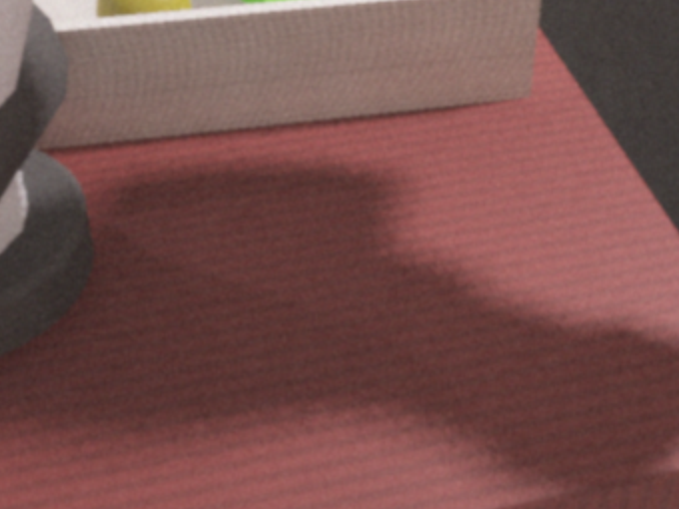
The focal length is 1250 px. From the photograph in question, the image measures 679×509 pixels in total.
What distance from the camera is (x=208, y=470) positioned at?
525 millimetres

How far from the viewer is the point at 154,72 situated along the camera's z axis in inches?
26.03

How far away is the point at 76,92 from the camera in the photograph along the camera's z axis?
2.171ft

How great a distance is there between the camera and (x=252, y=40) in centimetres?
65.7

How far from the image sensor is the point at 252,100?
0.68 m

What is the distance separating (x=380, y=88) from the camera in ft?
2.27

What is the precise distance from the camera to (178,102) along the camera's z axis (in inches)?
26.65

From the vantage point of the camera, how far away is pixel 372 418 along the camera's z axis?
544 millimetres

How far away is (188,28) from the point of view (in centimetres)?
64.6
